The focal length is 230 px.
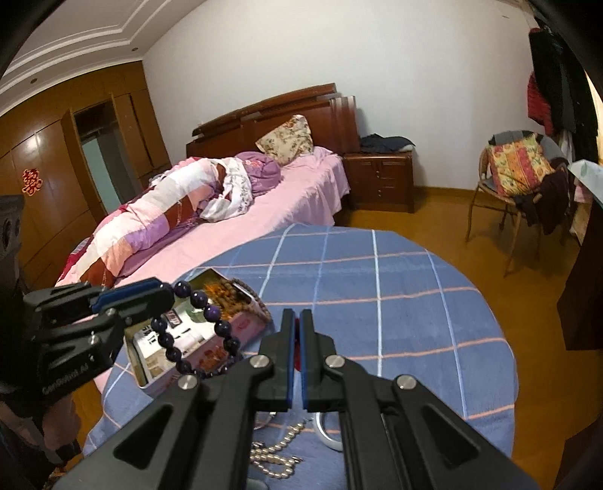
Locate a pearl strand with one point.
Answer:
[277, 454]

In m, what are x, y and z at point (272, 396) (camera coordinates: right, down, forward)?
(-0.007, 0.045, 0.065)

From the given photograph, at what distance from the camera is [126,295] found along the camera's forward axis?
0.125m

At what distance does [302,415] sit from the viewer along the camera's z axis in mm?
200

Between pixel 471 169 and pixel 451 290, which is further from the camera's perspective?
pixel 471 169

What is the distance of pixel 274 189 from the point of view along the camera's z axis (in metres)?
1.317

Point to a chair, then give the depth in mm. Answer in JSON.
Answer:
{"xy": [483, 164], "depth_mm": 949}

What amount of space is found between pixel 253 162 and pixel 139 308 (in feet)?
4.418

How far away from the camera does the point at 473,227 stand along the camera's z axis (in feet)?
4.189

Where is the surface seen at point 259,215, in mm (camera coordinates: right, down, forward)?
(-163, -199, 1053)

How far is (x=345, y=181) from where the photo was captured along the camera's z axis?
163.9 centimetres

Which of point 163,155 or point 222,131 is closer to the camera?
point 222,131

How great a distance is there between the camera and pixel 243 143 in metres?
2.027

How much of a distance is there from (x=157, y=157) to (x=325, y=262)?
11.037 ft

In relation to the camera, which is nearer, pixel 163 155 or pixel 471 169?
pixel 471 169

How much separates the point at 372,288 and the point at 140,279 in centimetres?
92.4

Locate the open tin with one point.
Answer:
(211, 336)

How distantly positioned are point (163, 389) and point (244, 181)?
1.154 m

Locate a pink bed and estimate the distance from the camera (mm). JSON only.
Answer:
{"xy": [264, 211], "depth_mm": 1070}

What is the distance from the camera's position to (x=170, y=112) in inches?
92.71

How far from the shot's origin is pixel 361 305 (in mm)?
303
